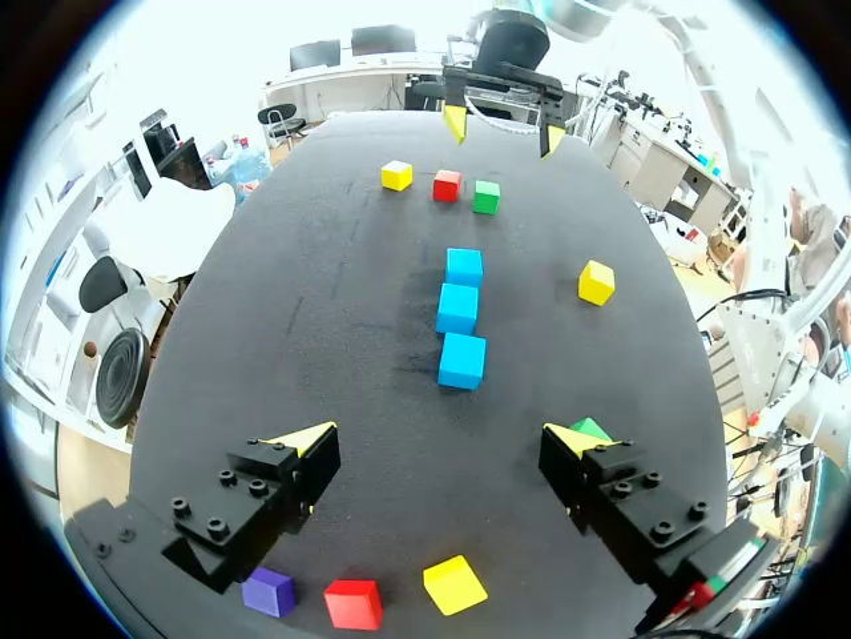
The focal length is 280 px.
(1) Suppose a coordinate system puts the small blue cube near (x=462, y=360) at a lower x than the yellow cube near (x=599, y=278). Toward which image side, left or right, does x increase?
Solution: right
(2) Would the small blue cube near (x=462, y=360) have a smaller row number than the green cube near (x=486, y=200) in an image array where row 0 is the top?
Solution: no
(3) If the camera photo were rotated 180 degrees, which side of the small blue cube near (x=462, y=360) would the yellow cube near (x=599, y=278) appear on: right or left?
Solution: left
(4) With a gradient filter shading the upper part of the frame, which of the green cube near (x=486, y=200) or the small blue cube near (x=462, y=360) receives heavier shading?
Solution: the green cube
